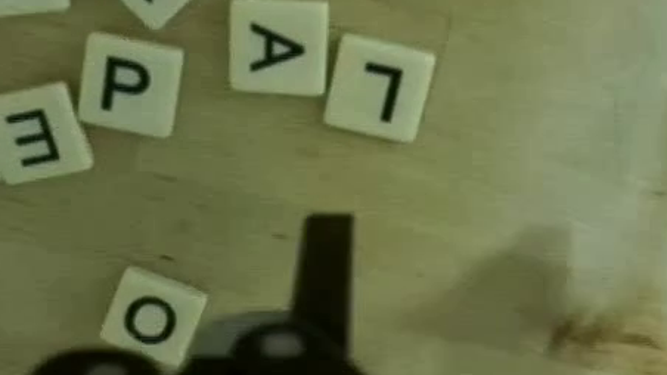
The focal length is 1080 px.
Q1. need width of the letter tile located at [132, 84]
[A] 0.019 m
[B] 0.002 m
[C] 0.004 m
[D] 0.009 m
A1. A

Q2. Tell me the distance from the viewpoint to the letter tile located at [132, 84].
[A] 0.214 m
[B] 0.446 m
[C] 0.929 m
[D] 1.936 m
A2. A

